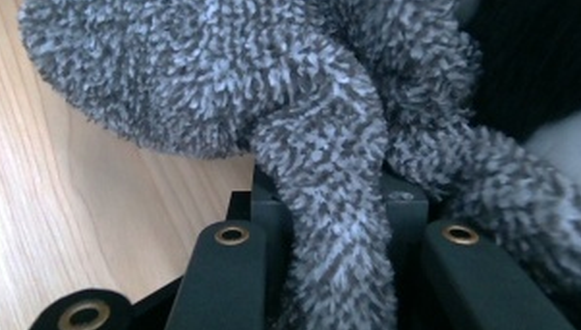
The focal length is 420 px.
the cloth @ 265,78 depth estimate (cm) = 8.3
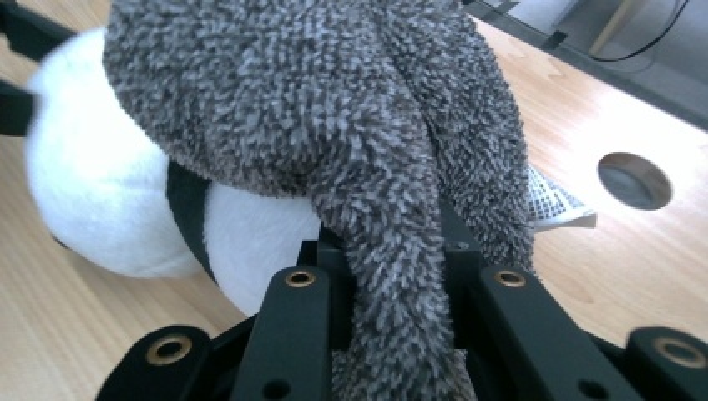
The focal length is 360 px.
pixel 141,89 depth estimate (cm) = 8.0
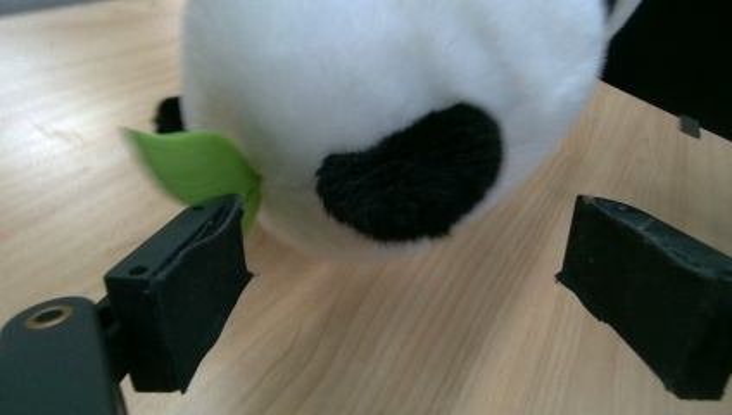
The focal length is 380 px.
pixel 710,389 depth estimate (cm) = 6.2
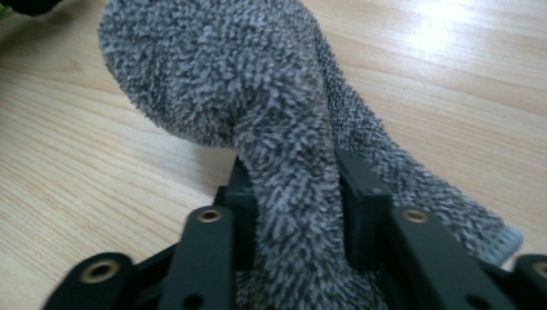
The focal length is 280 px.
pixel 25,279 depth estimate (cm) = 11.4
